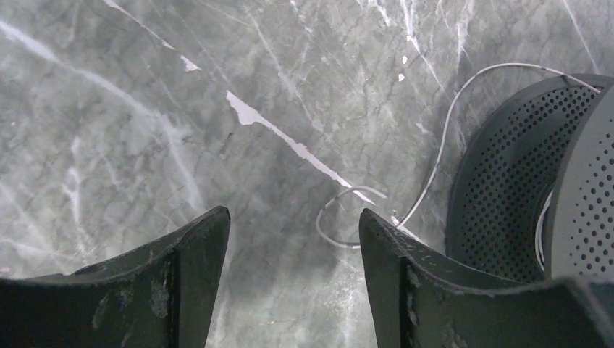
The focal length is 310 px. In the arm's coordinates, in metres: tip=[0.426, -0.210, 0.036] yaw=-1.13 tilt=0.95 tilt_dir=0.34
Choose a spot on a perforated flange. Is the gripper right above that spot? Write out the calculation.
Perforated flange: at (581, 226)
Going straight down, the gripper lands at: (289, 210)
Gap right in the picture: about 0.107 m
Gap up in the picture: about -0.002 m
Picture right, in the arm's axes = (cos(yaw), sin(yaw)) = (cos(-1.13), sin(-1.13)) = (0.427, -0.904)
Picture up, in the arm's axes = (-sin(yaw), cos(yaw)) = (0.904, 0.427)
Move = gap right * picture right + gap up * picture up = 0.107 * (0.427, -0.904) + (-0.002) * (0.904, 0.427) = (0.044, -0.098) m
Goal = tip + move = (0.426, -0.210) + (0.044, -0.098) = (0.470, -0.308) m
Distance to move = sqrt(0.044^2 + (-0.098)^2) = 0.107 m
Lined up (within 0.02 m)? 0.107 >= 0.02, so no
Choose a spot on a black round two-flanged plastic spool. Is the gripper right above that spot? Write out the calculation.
Black round two-flanged plastic spool: at (506, 174)
Going straight down, the gripper lands at: (289, 210)
Gap right in the picture: about 0.132 m
Gap up in the picture: about 0.022 m
Picture right, in the arm's axes = (cos(yaw), sin(yaw)) = (cos(-1.13), sin(-1.13)) = (0.427, -0.904)
Picture up, in the arm's axes = (-sin(yaw), cos(yaw)) = (0.904, 0.427)
Move = gap right * picture right + gap up * picture up = 0.132 * (0.427, -0.904) + 0.022 * (0.904, 0.427) = (0.076, -0.110) m
Goal = tip + move = (0.426, -0.210) + (0.076, -0.110) = (0.502, -0.320) m
Distance to move = sqrt(0.076^2 + (-0.110)^2) = 0.134 m
Lined up (within 0.02 m)? 0.134 >= 0.02, so no
